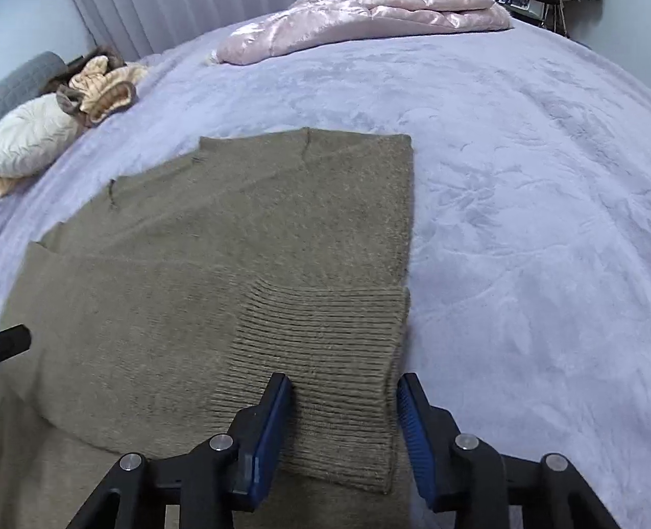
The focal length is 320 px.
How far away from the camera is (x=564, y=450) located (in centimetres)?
7.8

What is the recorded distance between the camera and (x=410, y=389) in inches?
3.69

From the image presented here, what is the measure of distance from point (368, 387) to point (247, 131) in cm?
25.3

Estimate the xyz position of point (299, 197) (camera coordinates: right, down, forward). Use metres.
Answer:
(-0.015, -0.040, 0.182)

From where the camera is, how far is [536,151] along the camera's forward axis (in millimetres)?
185

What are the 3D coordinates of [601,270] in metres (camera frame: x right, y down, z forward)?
(0.147, -0.003, 0.121)

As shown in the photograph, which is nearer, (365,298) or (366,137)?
(365,298)

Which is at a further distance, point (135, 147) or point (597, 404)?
point (135, 147)

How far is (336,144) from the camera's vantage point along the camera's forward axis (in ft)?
0.683

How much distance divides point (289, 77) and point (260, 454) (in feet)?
1.268

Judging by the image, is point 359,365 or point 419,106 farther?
point 419,106

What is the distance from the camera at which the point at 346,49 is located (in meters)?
0.386

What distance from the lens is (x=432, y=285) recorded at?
140mm

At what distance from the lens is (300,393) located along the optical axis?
0.359 ft

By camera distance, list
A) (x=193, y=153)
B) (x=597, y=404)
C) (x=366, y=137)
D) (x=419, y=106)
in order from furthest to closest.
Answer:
(x=193, y=153), (x=419, y=106), (x=366, y=137), (x=597, y=404)

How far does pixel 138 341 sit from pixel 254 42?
1.874 ft

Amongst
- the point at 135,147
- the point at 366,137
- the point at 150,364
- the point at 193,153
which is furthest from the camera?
the point at 135,147

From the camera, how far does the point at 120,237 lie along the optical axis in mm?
219

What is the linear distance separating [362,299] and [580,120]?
26.6 centimetres

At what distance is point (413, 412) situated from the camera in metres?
0.083

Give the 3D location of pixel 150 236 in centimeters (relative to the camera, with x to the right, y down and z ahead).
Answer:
(-12.8, -2.4, 20.5)

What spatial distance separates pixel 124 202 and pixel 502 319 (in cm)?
31.4

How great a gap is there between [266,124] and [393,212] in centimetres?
17.6
